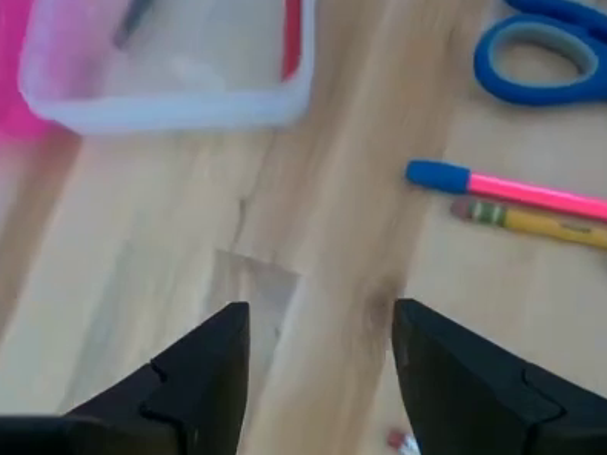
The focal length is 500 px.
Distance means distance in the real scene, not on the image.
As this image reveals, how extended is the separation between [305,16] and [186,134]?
7.9 centimetres

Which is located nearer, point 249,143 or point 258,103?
point 258,103

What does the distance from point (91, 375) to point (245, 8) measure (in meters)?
0.19

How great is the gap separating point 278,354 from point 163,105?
114 mm

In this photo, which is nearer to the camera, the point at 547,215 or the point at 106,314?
the point at 547,215

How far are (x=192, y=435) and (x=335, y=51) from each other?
21.0 cm

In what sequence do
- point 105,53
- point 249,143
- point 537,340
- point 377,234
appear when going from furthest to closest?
point 105,53
point 249,143
point 377,234
point 537,340

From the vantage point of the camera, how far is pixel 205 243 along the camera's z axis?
225 millimetres

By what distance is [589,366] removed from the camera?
0.18m

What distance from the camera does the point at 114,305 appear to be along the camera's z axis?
8.85 inches

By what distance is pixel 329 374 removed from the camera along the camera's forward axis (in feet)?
0.66

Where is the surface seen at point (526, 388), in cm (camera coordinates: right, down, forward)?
(2.9, 2.1, 6.7)

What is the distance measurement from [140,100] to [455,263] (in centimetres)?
14.5

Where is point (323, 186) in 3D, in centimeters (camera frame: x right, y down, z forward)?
(0.8, -1.8, 22.1)

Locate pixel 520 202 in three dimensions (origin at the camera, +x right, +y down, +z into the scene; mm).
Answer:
(85, -10, 200)

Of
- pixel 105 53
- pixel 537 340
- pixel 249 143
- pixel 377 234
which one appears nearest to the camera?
pixel 537 340

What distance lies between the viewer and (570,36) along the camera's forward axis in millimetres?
207

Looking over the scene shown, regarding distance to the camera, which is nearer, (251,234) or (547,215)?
(547,215)

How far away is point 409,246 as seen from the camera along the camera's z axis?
0.681ft

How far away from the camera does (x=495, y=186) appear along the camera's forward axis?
201 millimetres

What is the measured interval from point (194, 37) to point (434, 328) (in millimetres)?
213

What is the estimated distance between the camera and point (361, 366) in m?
0.20

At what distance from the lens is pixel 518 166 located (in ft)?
0.68
